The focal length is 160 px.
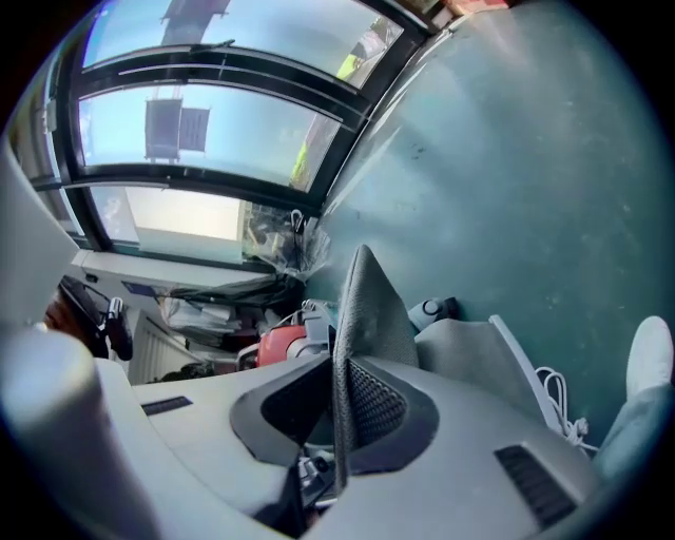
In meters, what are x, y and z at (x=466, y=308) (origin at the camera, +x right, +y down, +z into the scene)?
(0.305, 0.082, 0.316)

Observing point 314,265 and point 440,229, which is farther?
point 314,265

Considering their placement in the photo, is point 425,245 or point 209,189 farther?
point 209,189

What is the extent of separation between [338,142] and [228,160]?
0.740 metres

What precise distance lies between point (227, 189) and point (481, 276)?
1430mm

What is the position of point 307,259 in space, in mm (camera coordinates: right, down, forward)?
(-255, -114, 1276)

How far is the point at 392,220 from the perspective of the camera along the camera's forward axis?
22.02 inches

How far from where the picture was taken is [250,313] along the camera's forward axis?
63.55 inches

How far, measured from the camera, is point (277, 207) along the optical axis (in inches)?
44.90

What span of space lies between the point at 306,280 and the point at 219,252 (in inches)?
39.81

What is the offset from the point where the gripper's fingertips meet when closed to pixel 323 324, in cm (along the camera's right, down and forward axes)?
(-2.0, 3.5, 16.4)

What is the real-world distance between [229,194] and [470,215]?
1363 mm

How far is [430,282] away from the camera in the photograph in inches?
16.17

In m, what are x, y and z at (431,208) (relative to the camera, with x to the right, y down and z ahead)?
(0.280, -0.198, 0.420)

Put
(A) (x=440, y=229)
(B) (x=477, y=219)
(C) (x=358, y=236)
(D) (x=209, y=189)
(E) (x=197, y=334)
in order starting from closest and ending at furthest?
(B) (x=477, y=219), (A) (x=440, y=229), (C) (x=358, y=236), (D) (x=209, y=189), (E) (x=197, y=334)

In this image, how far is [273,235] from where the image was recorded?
1.301 metres

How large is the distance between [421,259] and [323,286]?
69.5 centimetres

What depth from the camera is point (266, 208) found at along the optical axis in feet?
4.202

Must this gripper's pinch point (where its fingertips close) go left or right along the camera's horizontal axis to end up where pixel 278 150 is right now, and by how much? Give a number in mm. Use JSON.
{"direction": "left", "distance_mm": 381}

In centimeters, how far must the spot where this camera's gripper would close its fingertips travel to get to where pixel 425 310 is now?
31.7

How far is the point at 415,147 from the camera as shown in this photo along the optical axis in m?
0.473

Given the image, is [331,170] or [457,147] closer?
[457,147]

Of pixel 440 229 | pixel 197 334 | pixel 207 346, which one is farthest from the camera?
pixel 207 346

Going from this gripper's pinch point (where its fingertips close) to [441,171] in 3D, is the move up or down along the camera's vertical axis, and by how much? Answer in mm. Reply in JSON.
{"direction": "up", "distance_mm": 368}

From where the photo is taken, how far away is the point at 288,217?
55.22 inches

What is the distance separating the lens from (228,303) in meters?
1.187

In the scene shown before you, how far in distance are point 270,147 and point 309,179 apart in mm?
353
